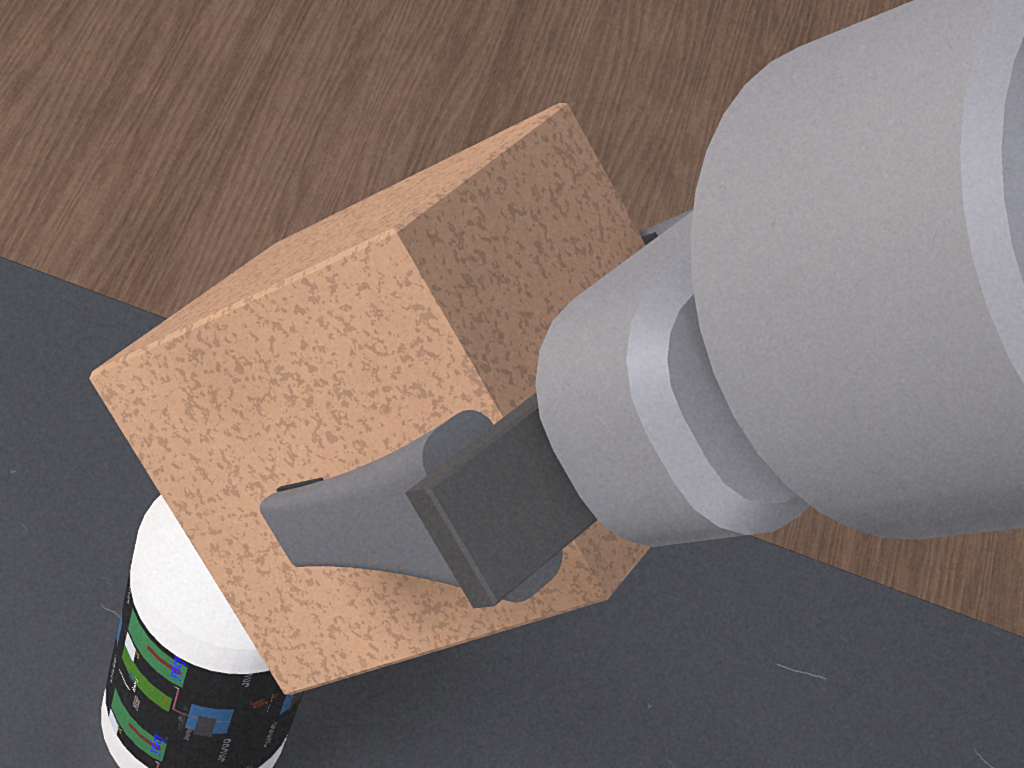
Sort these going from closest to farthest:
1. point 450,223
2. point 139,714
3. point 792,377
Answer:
point 792,377 < point 450,223 < point 139,714

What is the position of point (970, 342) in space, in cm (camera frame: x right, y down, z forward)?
(4.9, -0.4, 22.4)

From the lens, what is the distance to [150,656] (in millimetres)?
614

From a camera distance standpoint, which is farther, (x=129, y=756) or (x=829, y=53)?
(x=129, y=756)

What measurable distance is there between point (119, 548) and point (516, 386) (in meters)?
0.418

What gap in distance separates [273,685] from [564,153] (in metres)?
0.299

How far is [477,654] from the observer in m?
0.733

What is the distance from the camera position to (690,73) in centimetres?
214.0

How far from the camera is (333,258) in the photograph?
1.077ft

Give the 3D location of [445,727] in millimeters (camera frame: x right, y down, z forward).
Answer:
(-23, 117, 713)

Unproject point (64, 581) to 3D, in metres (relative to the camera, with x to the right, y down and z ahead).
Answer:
(-0.152, 0.067, 0.709)

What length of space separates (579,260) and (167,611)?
0.275 metres

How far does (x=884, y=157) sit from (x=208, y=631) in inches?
15.46

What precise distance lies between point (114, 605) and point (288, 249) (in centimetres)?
35.4

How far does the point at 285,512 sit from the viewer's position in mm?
324

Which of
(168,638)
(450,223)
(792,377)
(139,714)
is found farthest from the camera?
(139,714)

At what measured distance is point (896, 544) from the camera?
72.89 inches

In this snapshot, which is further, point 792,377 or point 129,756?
point 129,756

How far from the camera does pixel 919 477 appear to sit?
0.245 metres

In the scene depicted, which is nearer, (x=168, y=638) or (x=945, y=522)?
(x=945, y=522)

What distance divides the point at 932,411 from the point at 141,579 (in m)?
0.398

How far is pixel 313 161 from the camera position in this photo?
194.1 cm

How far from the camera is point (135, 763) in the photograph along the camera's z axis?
2.181ft
